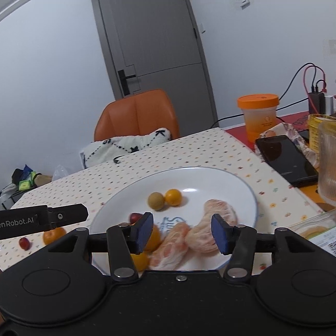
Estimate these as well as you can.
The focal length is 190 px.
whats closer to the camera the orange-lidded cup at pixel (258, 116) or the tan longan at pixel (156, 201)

the tan longan

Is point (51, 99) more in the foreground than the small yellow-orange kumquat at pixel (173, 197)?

nope

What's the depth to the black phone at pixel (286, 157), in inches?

Close to 11.7 inches.

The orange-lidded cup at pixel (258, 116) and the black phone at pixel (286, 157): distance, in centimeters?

~13.5 centimeters

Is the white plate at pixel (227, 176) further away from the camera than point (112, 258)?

yep

